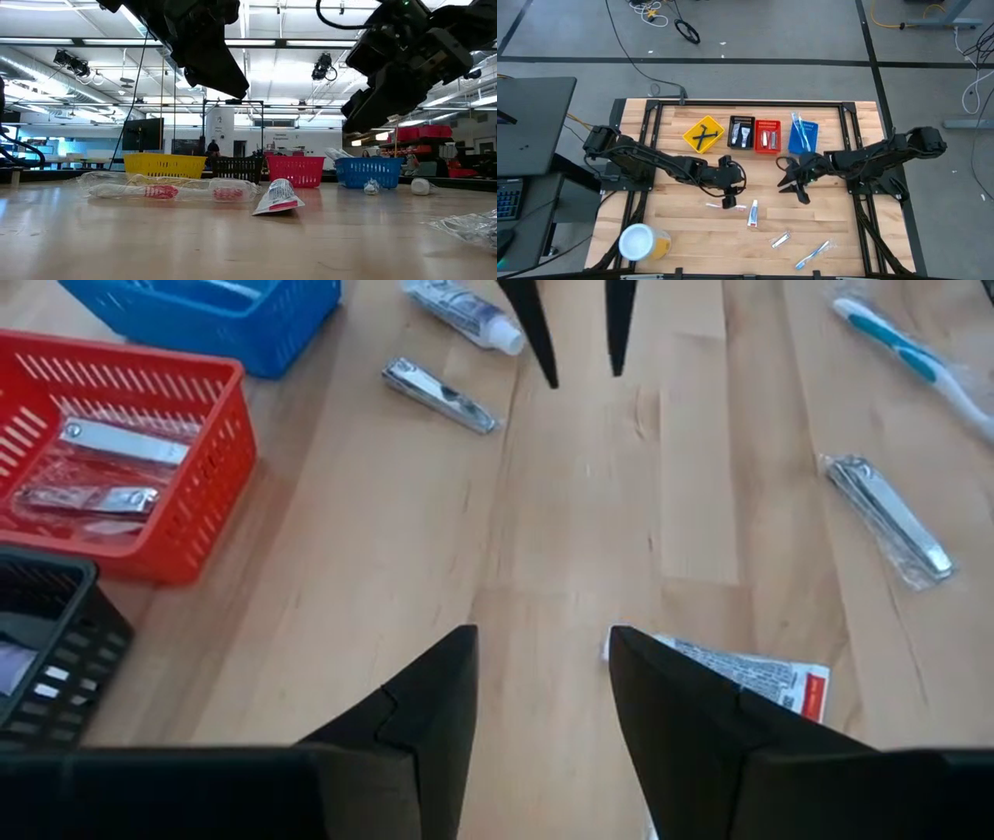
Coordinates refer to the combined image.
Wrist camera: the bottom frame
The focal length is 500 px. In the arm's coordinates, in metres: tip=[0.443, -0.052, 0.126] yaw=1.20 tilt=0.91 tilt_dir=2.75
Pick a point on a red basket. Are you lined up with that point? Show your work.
Red basket: pixel (188, 467)
Going straight down, the gripper lands at: (519, 766)
Error right in the picture ~ -0.149 m
Error up in the picture ~ 0.112 m
Picture right, in the arm's axes = (cos(yaw), sin(yaw)) = (cos(1.20), sin(1.20)) = (0.362, 0.932)
Picture up, in the arm's axes = (-sin(yaw), cos(yaw)) = (-0.932, 0.362)
Move = error right * picture right + error up * picture up = -0.149 * (0.362, 0.932) + 0.112 * (-0.932, 0.362) = (-0.158, -0.098) m
Goal = tip + move = (0.443, -0.052) + (-0.158, -0.098) = (0.285, -0.150) m
Distance to move = sqrt((-0.158)**2 + (-0.098)**2) = 0.186 m
Lined up (within 0.02 m)? 0.186 >= 0.02, so no
